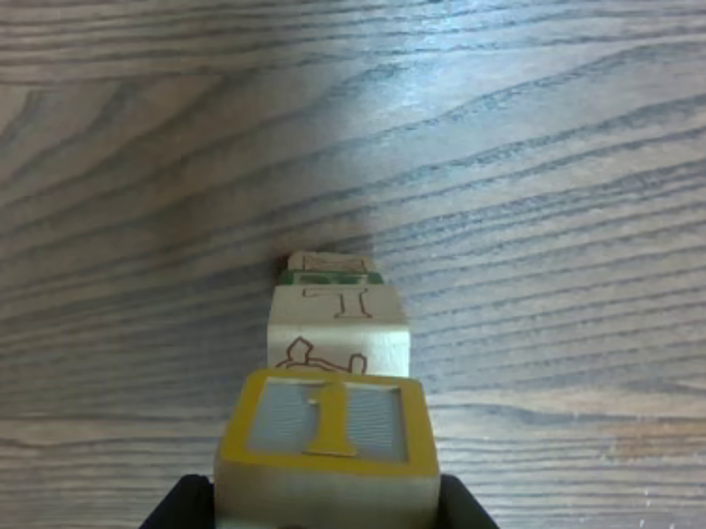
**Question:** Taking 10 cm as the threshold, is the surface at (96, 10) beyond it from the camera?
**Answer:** yes

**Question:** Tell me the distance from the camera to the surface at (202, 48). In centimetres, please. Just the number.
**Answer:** 19.6

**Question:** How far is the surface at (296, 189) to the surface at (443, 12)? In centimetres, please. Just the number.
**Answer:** 7.2

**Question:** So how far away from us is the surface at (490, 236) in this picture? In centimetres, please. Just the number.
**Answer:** 21.9

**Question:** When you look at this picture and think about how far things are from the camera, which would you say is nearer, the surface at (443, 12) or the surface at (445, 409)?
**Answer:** surface at (443, 12)

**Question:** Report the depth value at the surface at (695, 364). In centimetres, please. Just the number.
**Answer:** 23.7

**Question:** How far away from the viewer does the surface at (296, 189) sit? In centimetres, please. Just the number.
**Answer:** 21.0

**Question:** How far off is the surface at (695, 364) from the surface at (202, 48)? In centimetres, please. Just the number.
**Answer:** 21.0

